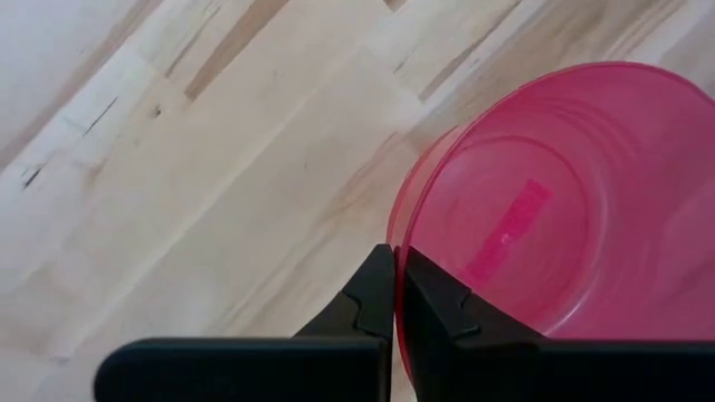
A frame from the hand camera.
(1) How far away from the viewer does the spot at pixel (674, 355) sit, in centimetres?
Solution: 3.5 cm
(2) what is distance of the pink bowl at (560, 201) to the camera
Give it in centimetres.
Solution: 13.8 cm
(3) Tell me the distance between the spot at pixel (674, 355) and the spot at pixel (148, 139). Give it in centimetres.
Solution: 22.3 cm
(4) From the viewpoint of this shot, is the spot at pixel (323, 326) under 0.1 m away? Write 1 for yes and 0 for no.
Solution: 1
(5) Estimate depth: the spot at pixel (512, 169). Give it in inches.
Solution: 5.2 in
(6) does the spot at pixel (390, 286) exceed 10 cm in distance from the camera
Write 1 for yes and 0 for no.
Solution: 0
